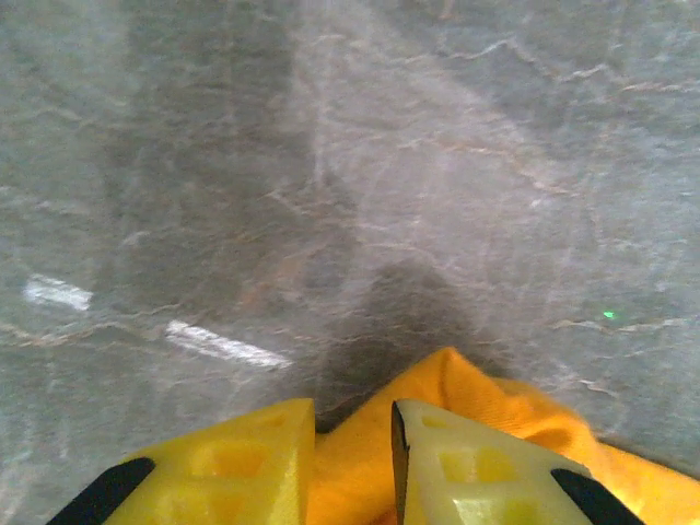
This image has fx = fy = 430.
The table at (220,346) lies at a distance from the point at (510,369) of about 0.093 m.
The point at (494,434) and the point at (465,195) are 0.058 m apart.
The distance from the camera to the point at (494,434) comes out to 0.073 m.
